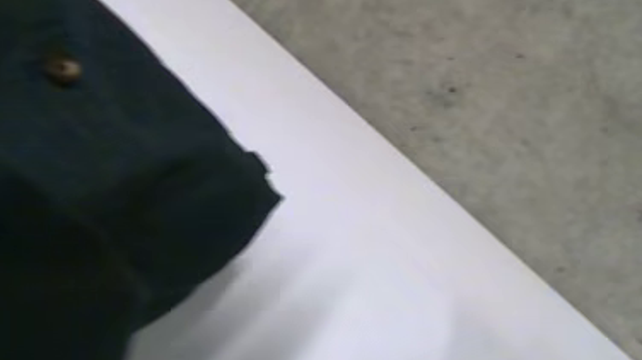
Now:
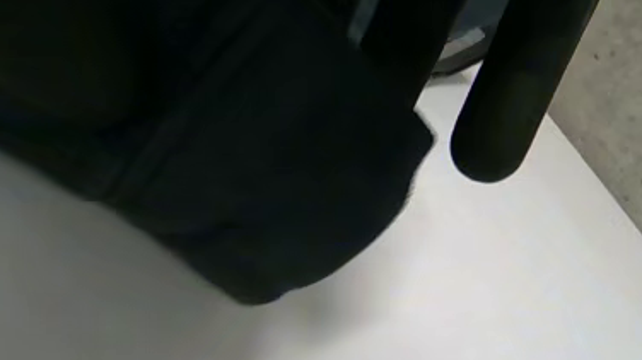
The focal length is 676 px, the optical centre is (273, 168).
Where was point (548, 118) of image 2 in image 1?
[334, 94]
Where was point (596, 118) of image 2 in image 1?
[369, 87]
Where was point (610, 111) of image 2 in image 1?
[377, 79]
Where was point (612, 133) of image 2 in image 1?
[382, 97]
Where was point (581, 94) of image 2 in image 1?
[353, 70]
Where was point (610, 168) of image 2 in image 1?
[387, 123]
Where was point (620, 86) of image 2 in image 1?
[379, 58]
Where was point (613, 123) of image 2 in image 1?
[381, 88]
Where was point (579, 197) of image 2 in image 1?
[359, 165]
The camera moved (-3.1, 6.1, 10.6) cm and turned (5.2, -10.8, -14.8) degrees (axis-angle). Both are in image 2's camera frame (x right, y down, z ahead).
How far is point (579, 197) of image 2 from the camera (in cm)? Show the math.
Same point in image 1: (359, 165)
Lens distortion: small
Corrected for the turn = (359, 165) rotated by (-5.2, 10.8, 14.8) degrees = (482, 267)
Shift in x = 482 - 579 = -97 px
Pixels from centre = 482 - 273 = 209 px
Depth = (focal length × move right - pixels from centre × move ahead) / shift = (676 × (-3.1) - 209 × 10.6) / (-97) = (-2095.6 - 2215.4) / (-97) = -4311 / (-97) = 44.4 cm
